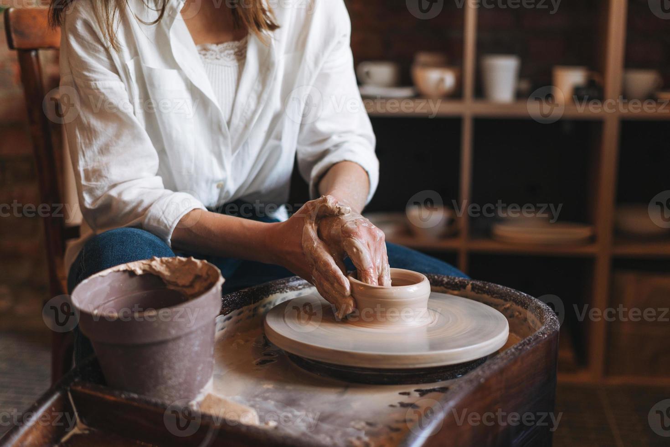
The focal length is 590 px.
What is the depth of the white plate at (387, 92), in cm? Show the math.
Endpoints: (359, 92), (416, 93)
Actual span ≈ 18.5 cm
Span in the image = sqrt((416 - 359)^2 + (93 - 92)^2) = 57 px
Distance = focal length * actual span / span in the image = 590 * 18.5 / 57 = 191.5 cm
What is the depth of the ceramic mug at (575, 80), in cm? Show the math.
Endpoints: (552, 81), (602, 81)
Actual span ≈ 15.9 cm
Span in the image = 602 - 552 = 50 px
Distance = focal length * actual span / span in the image = 590 * 15.9 / 50 = 187.6 cm
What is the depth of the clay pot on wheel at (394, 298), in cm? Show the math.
Endpoints: (351, 294), (430, 294)
Actual span ≈ 10.7 cm
Span in the image = 430 - 351 = 79 px
Distance = focal length * actual span / span in the image = 590 * 10.7 / 79 = 79.9 cm
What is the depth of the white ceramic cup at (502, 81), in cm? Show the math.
Endpoints: (499, 54), (499, 103)
Actual span ≈ 15.6 cm
Span in the image = 103 - 54 = 49 px
Distance = focal length * actual span / span in the image = 590 * 15.6 / 49 = 187.8 cm
